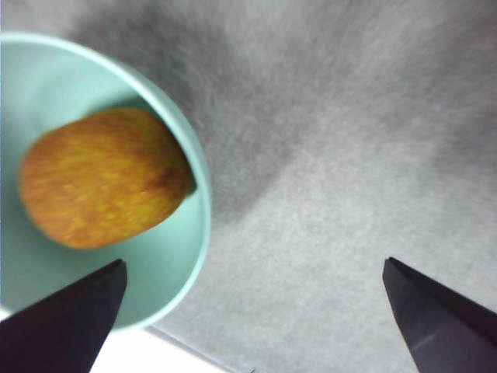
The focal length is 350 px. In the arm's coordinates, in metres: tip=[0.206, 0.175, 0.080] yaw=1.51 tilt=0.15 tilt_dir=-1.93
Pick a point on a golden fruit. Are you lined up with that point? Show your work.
Golden fruit: pixel (106, 179)
Going straight down, the gripper lands at: (273, 205)
Gap right in the image ≈ -0.062 m
Gap up in the image ≈ 0.024 m
Image right, in the arm's axes = (cos(yaw), sin(yaw)) = (cos(1.51), sin(1.51)) = (0.061, 0.998)
Image up, in the arm's axes = (-sin(yaw), cos(yaw)) = (-0.998, 0.061)
Move = gap right × image right + gap up × image up = -0.062 × (0.061, 0.998) + 0.024 × (-0.998, 0.061) = (-0.028, -0.060) m
Target = tip + move = (0.206, 0.175) + (-0.028, -0.060) = (0.178, 0.115) m
Distance to move = √((-0.028)² + (-0.060)²) = 0.066 m
Lined up (within 0.02 m)? 0.066 ≥ 0.02, so no
